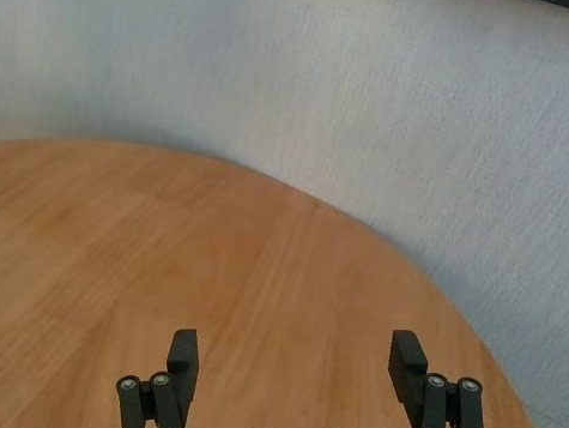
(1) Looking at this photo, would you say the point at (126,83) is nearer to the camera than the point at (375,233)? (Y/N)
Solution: N
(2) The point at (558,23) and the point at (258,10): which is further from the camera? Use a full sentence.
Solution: When the point at (558,23) and the point at (258,10) are compared by camera distance, the farther is the point at (258,10).
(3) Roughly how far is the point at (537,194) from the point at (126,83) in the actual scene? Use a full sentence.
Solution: The segment joining the point at (537,194) and the point at (126,83) has a length of 0.476 meters.
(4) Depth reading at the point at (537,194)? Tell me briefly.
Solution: The depth at the point at (537,194) is 0.414 meters.
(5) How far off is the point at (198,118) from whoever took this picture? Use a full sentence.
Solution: The point at (198,118) has a depth from the camera of 0.556 meters.
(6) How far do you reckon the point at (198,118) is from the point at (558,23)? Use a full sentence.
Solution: The point at (198,118) and the point at (558,23) are 0.365 meters apart.
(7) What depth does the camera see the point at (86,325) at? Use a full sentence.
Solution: The point at (86,325) has a depth from the camera of 0.307 meters.
